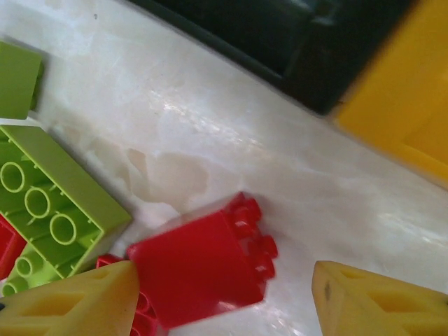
### With x increasing to the right across the image, is the x-coordinate of the red brick at [199, 264] less than that of the wide lime green brick at [52, 203]?
no

### If the photo were rotated 90 degrees clockwise, would the wide lime green brick at [52, 203] appear below or above the red brick at [199, 264]?
above

### Counting pixel rows from the top of the image, which of the red brick at [199, 264] or the wide lime green brick at [52, 203] has the lower row index?
the wide lime green brick

